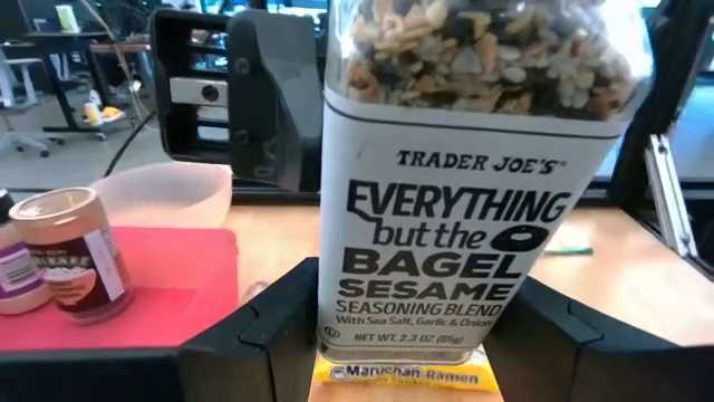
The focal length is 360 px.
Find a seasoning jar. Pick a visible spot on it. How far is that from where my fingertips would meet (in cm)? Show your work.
Where the fingertips would meet: at (393, 267), depth ≈ 11.0 cm
Seasoning jar: at (60, 222), depth ≈ 28.0 cm
Ahead = object depth - fingertip depth = 28.0 - 11.0 = 17.0 cm
Right of the fingertips ≈ -24.5 cm
Down from the fingertips ≈ -0.5 cm
Total distance = sqrt(ahead^2 + right^2 + down^2) = sqrt(17.0^2 + (-24.5)^2 + (-0.5)^2) = 29.8 cm
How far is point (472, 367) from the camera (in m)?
0.26
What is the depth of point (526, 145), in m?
0.05
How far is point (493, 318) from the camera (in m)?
0.08
